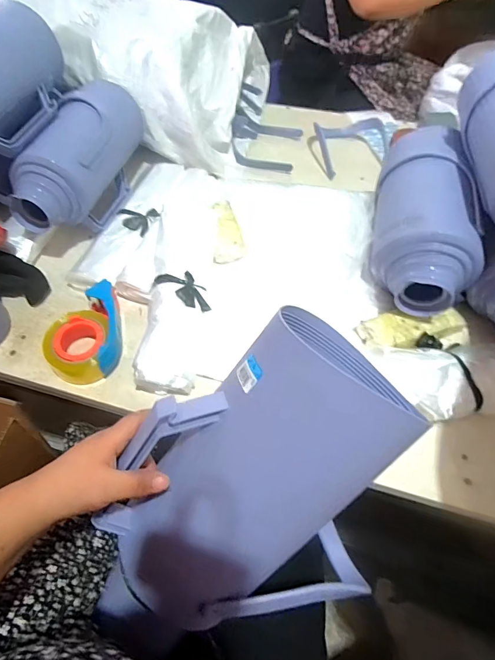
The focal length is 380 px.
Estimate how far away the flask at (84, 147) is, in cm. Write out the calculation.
Endpoints: (130, 95), (27, 228)
Actual size: about 32.8 cm
Size in pixels = sqrt((130 - 27)^2 + (228 - 95)^2) = 168 px
Distance from the camera = focal length * actual size / size in pixels = 380 * 32.8 / 168 = 74.2 cm
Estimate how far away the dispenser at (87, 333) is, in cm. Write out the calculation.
Endpoints: (92, 285), (91, 384)
Actual size: about 15.9 cm
Size in pixels = sqrt((92 - 91)^2 + (384 - 285)^2) = 99 px
Distance from the camera = focal length * actual size / size in pixels = 380 * 15.9 / 99 = 61.0 cm
